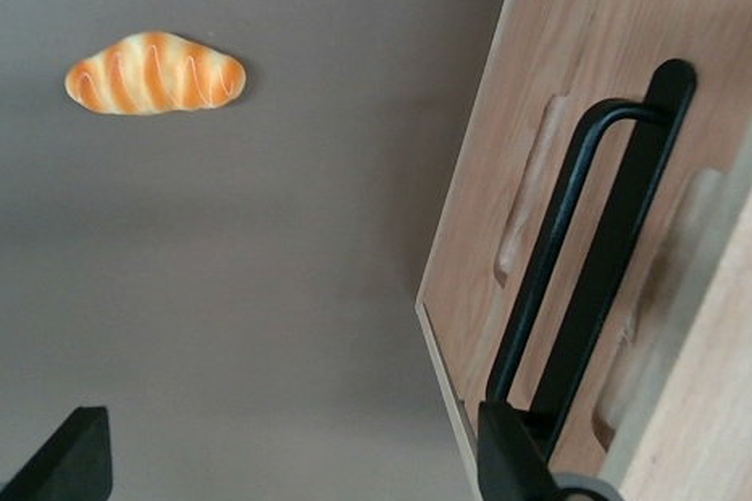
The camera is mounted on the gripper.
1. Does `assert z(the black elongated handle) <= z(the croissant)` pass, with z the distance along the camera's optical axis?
yes
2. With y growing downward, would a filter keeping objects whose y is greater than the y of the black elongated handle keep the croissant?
no
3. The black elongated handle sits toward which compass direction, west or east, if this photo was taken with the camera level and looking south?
west
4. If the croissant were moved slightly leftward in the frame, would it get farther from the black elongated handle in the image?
yes
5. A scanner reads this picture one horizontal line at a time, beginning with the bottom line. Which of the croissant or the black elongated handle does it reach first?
the black elongated handle
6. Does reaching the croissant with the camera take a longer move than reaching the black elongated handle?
yes
